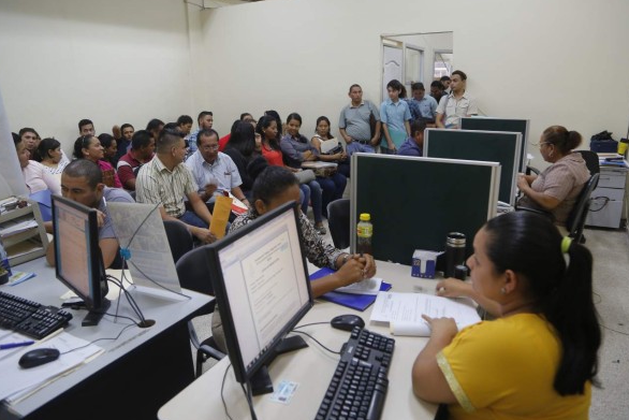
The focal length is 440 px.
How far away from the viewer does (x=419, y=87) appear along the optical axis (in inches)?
242

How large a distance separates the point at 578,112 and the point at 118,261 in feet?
16.2

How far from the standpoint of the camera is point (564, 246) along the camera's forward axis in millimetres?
994

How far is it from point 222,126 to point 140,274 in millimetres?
5770

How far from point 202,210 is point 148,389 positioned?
1917mm

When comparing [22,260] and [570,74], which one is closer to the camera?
[22,260]

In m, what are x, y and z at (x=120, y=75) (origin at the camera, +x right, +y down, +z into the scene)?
(-2.56, -1.78, 5.81)

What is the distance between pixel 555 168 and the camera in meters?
3.08

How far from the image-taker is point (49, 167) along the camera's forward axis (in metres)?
4.18

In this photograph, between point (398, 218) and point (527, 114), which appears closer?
point (398, 218)

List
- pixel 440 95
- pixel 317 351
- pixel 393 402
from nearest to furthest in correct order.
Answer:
1. pixel 393 402
2. pixel 317 351
3. pixel 440 95

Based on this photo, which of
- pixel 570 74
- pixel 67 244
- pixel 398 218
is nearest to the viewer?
pixel 67 244

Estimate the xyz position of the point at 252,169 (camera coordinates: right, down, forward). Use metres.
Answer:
(-0.62, -0.41, 4.43)

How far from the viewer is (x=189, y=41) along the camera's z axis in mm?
6831

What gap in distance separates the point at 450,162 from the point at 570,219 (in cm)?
179

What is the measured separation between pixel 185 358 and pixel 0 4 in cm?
469

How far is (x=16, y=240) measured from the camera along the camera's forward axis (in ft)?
7.01

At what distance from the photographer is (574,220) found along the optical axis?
2952mm

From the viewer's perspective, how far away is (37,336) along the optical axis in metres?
1.48

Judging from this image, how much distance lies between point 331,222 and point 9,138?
2014mm

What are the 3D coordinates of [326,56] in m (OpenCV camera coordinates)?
(0.17, -2.12, 6.08)

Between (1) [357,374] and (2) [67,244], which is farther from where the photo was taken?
(2) [67,244]

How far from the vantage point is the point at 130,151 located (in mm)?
4400
